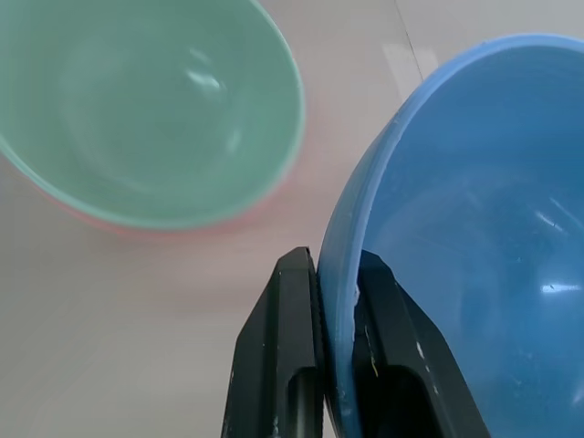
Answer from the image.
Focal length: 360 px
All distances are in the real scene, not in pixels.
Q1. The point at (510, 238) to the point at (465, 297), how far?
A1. 3.1 cm

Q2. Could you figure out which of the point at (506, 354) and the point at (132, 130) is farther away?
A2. the point at (132, 130)

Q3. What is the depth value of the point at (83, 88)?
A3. 19.8 cm

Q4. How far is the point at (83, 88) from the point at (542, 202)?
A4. 23.3 cm

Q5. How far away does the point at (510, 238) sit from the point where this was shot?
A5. 14.3 cm

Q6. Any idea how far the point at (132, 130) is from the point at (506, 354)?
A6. 21.4 cm

